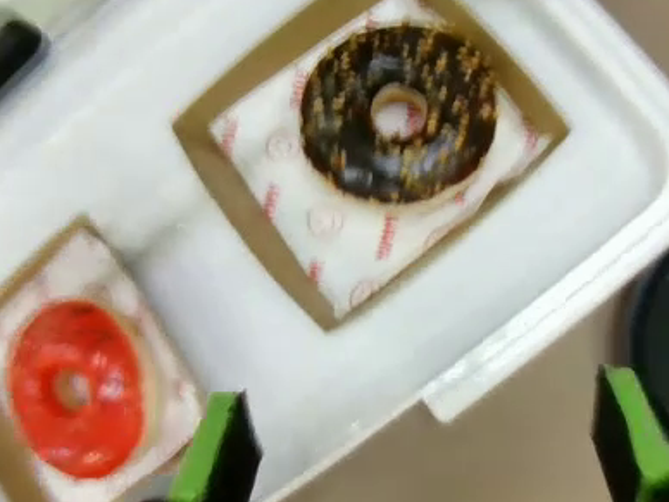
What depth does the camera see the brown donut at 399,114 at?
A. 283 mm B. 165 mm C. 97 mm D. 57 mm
A. 283 mm
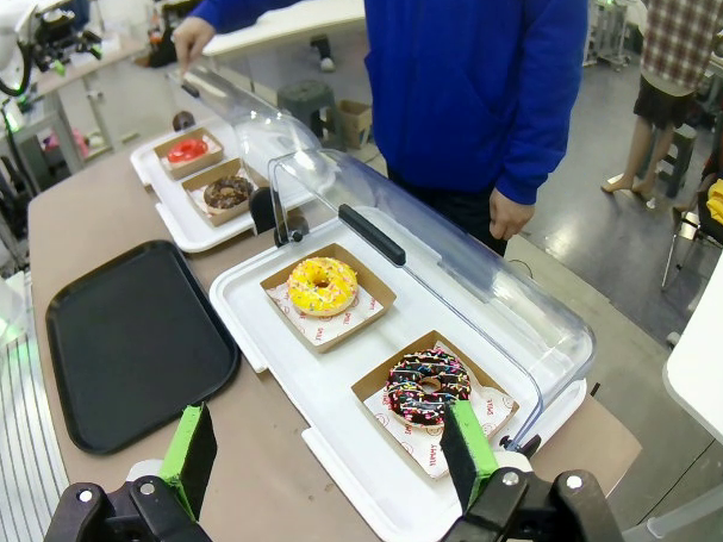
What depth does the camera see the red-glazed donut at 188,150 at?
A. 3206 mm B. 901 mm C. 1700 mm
B. 901 mm
